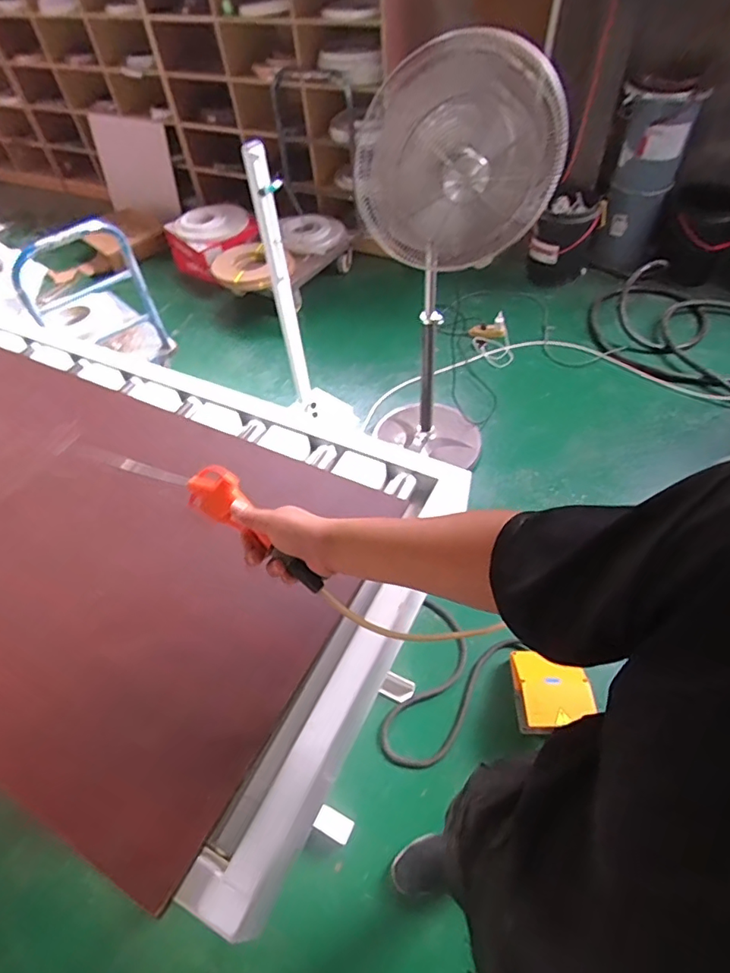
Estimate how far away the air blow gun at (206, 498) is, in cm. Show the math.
Opposite edges: (80, 446), (323, 589)
True size ≈ 35.3 cm
Size in the image = sqrt((323 - 80)^2 + (589 - 446)^2) = 282 px
Focal length ≈ 520 px
Distance from the camera = focal length * true size / size in the image = 520 * 35.3 / 282 = 65.1 cm
